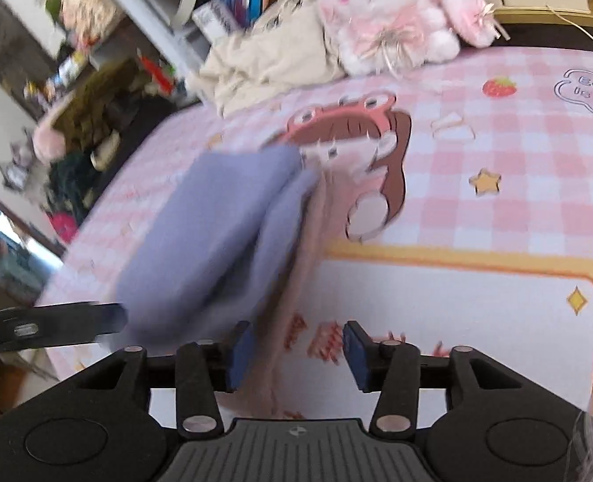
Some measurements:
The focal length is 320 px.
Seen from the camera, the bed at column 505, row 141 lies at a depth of 225 millimetres.
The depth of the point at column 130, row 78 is 723 millimetres.
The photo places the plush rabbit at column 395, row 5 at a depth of 284 millimetres.
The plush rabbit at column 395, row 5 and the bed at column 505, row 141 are 199 millimetres apart.
